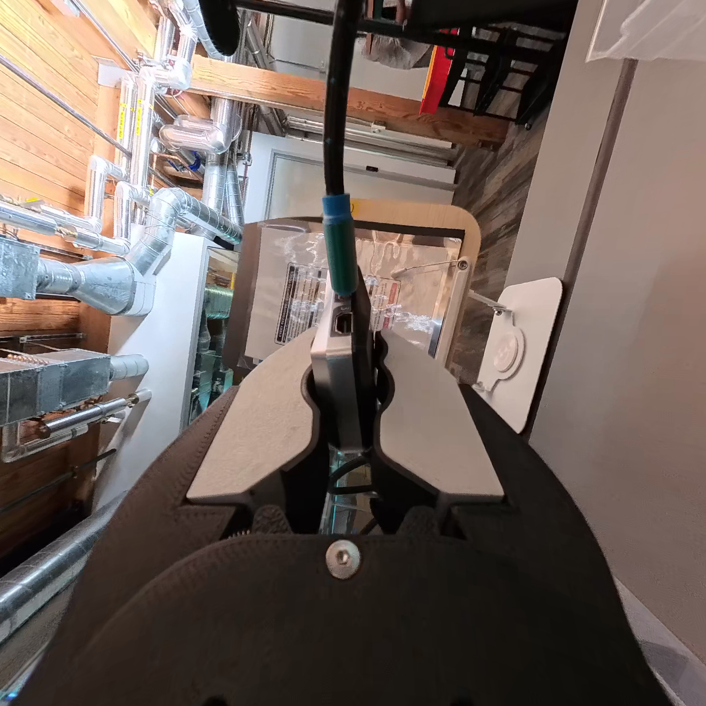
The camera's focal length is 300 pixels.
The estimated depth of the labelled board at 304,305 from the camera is 0.45 m.
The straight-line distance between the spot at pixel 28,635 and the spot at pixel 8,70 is 3.96 m.
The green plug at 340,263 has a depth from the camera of 0.10 m.
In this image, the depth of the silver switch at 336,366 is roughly 0.09 m.
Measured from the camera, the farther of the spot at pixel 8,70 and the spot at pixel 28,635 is the spot at pixel 28,635.
